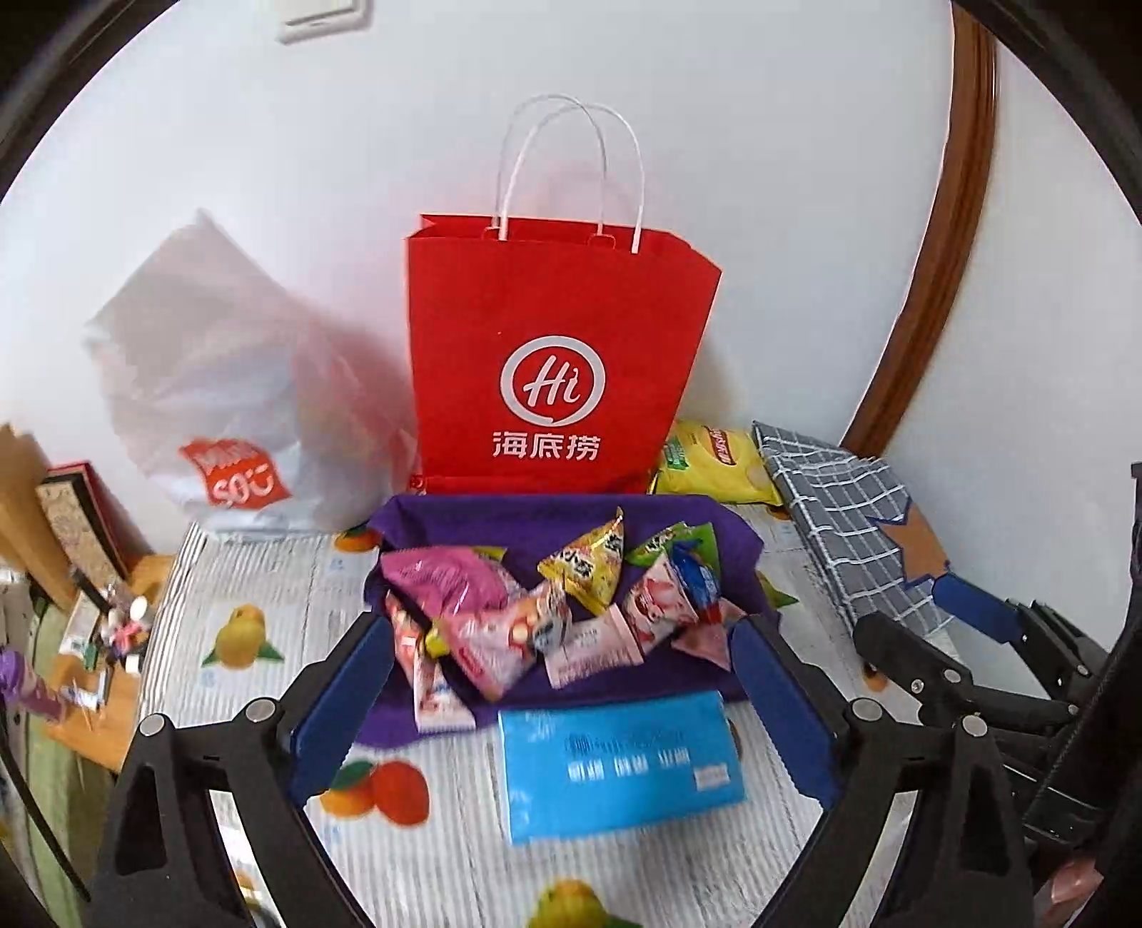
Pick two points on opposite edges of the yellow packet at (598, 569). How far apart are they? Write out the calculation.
True size ~ 5.6 cm
Opposite edges: (578, 538), (614, 592)
Apparent size = sqrt((614 - 578)**2 + (592 - 538)**2) = 65 px
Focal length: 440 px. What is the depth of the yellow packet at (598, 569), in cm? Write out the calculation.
Distance = focal length * true size / apparent size = 440 * 5.6 / 65 = 37.9 cm
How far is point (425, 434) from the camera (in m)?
0.361
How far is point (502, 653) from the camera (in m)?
0.279
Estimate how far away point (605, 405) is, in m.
0.363
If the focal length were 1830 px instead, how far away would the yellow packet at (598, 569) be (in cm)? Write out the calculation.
Distance = focal length * true size / apparent size = 1830 * 5.6 / 65 = 157.7 cm
